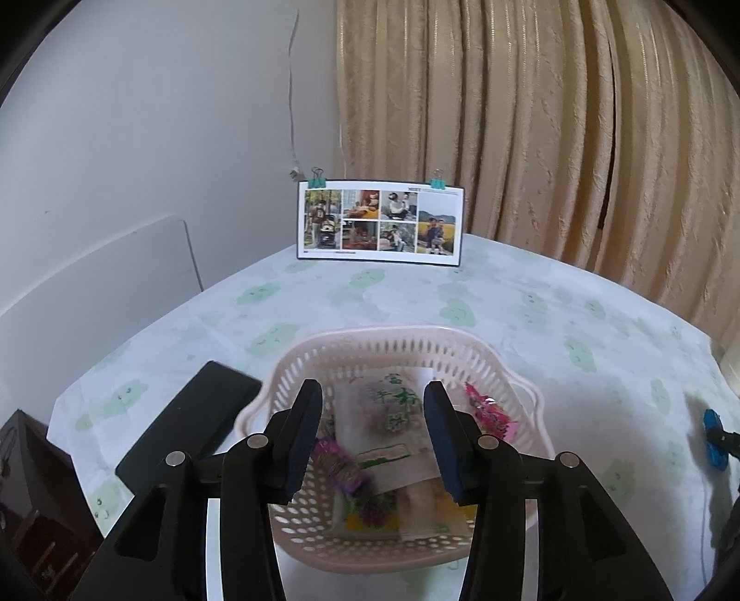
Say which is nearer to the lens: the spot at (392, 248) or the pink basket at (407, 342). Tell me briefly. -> Closer: the pink basket at (407, 342)
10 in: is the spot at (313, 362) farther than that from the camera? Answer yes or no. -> no
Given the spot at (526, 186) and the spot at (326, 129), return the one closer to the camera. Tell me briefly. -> the spot at (526, 186)
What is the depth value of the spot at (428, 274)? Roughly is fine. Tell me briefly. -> 18 in or so.
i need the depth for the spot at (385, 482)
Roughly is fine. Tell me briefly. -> 5 in, roughly.
